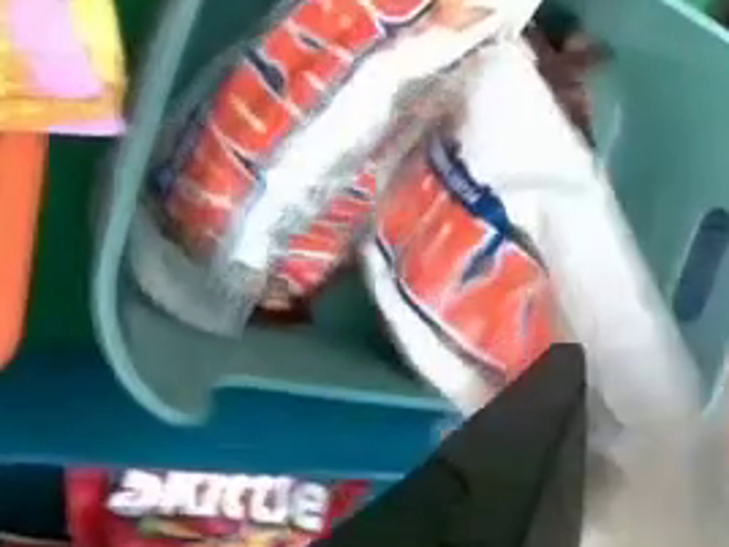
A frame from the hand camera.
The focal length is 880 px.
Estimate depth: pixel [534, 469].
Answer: Approximately 2.8 in
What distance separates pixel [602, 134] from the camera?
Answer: Approximately 9.8 in
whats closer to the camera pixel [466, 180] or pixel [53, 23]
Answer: Pixel [53, 23]
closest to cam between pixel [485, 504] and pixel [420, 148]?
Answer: Pixel [485, 504]
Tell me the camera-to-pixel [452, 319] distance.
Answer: Approximately 7.5 in
